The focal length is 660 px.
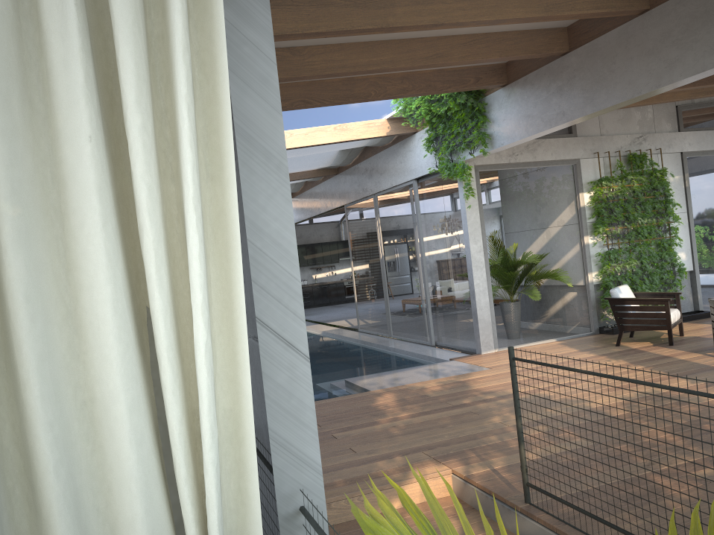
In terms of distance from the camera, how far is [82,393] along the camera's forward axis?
1573mm

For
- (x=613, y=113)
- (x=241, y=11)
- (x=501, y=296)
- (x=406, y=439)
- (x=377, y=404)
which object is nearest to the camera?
(x=241, y=11)

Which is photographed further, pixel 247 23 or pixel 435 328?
pixel 435 328

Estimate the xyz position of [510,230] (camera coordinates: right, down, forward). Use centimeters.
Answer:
(221, -53, 951)

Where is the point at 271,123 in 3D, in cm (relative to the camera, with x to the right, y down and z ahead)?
(-24, -40, 183)

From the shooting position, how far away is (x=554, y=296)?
31.9 feet

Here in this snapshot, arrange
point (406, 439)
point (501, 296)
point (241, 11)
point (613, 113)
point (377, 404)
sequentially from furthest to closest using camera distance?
point (613, 113)
point (501, 296)
point (377, 404)
point (406, 439)
point (241, 11)

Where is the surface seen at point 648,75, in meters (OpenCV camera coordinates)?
(2.59, -1.71, 5.84)

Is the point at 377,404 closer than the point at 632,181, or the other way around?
the point at 377,404

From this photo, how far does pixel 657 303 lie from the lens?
328 inches

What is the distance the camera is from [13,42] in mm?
1484

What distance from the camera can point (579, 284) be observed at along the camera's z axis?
9.88 meters

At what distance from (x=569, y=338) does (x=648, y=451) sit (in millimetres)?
5406

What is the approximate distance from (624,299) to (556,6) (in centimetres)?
443

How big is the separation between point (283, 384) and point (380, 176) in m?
10.4

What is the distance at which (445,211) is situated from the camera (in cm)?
1002

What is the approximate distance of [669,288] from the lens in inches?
403

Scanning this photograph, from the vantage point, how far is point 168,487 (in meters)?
1.71

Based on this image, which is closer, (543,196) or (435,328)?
(543,196)

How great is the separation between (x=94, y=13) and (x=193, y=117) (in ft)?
1.17

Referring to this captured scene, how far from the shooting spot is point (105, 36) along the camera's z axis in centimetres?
165

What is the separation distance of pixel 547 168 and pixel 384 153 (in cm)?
313

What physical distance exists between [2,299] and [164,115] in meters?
0.58
